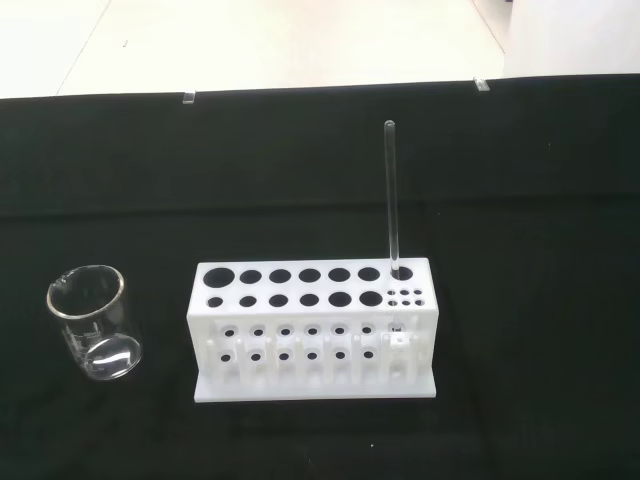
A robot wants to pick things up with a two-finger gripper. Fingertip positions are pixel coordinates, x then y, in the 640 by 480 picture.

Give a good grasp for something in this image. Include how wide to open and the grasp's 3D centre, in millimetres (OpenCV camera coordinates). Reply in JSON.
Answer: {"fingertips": [[44, 329], [140, 292]], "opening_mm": 90, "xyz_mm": [-219, 67, 588]}

